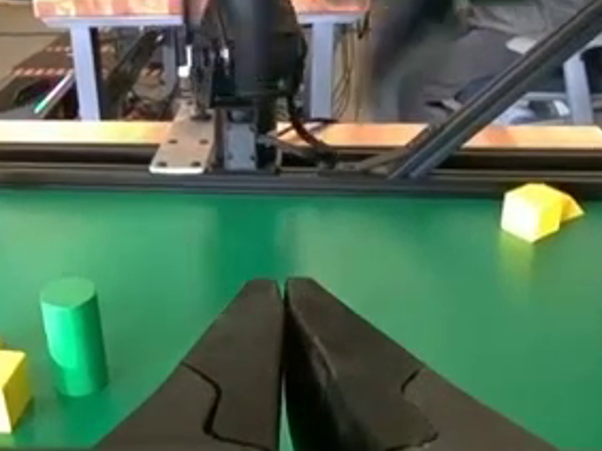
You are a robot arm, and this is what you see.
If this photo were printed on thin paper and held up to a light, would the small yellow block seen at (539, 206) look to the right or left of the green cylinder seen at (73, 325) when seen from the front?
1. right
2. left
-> 1
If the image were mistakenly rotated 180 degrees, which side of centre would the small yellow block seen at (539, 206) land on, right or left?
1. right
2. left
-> 2
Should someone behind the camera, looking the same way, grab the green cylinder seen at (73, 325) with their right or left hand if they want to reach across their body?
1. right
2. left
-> 1
